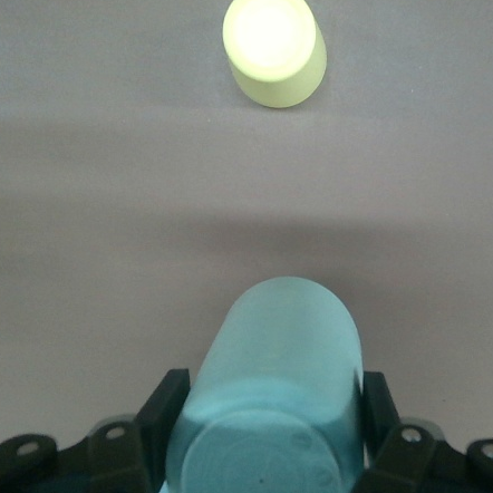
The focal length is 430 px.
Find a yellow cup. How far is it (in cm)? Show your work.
Location: (273, 40)
Edge pixels: (228, 60), (319, 30)
Apparent size = sqrt((319 - 228)**2 + (60 - 30)**2) = 96 px
Real size ~ 5.8 cm
Distance = focal length * real size / apparent size = 430 * 5.8 / 96 = 26.0 cm
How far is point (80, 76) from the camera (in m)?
0.340
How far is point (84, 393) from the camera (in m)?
0.398
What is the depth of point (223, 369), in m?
0.127
